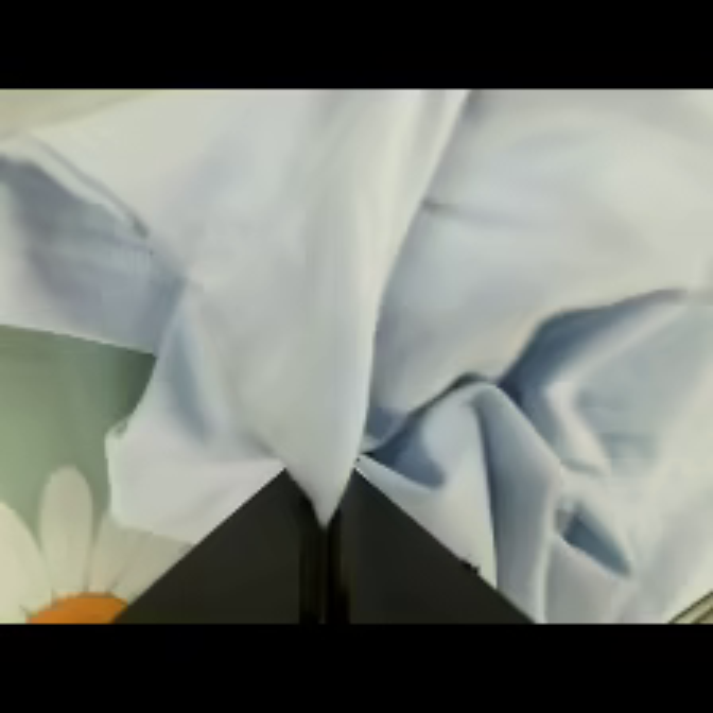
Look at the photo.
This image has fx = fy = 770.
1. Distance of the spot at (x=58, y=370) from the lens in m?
Around 0.191 m
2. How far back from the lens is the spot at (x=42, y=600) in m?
Around 0.218 m
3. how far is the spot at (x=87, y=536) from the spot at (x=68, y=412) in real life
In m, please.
Around 0.041 m
